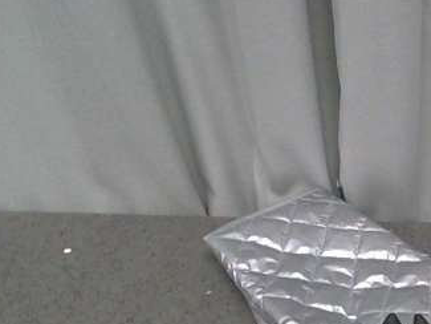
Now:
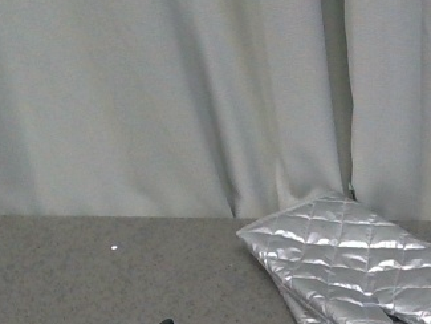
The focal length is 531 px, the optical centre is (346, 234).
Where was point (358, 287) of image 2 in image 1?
[341, 308]
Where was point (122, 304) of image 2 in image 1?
[68, 322]
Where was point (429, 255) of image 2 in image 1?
[424, 270]
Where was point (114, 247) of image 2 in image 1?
[67, 250]
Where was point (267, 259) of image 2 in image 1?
[236, 272]
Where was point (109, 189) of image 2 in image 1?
[65, 182]
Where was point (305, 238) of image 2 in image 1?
[283, 245]
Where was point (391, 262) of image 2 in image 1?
[381, 277]
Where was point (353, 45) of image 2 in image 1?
[340, 20]
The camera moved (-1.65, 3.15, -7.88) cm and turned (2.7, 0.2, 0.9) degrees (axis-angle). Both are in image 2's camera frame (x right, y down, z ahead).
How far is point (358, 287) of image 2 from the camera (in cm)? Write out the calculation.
Same point in image 1: (341, 308)
Lens distortion: small
Without the rotation = (341, 308) rotated by (-2.7, -0.2, -0.9) degrees = (340, 334)
Shift in y = 334 - 287 = 47 px
Pixels from centre = 334 - 234 = 100 px
Depth = (focal length · move down - pixels from centre · move ahead) / shift = (531 · 3.15 - 100 · (-7.88)) / 47 = (1672.65 - (-788)) / 47 = 2460.65 / 47 = 52.4 cm
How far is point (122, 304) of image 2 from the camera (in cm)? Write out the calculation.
Same point in image 1: (68, 322)
Lens distortion: small
Without the rotation = (68, 322) rotated by (-2.7, -0.2, -0.9) degrees = (65, 353)
Shift in x = 65 - 122 = -57 px
Pixels from centre = 65 - 346 = -281 px
Depth = (focal length · move right - pixels from centre · move ahead) / shift = (531 · (-1.65) - (-281) · (-7.88)) / (-57) = (-876.15 - 2214.28) / (-57) = -3090.43 / (-57) = 54.2 cm
